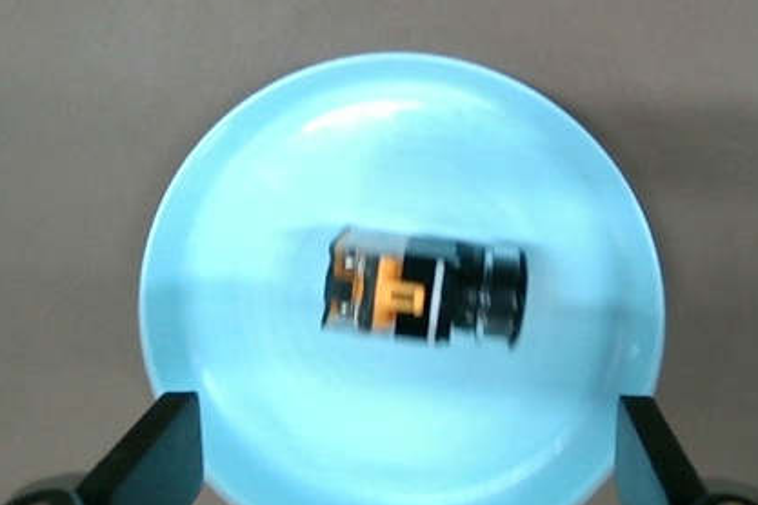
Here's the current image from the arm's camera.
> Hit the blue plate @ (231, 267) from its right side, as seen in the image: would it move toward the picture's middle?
no
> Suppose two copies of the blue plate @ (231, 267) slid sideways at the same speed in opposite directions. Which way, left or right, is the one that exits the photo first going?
left
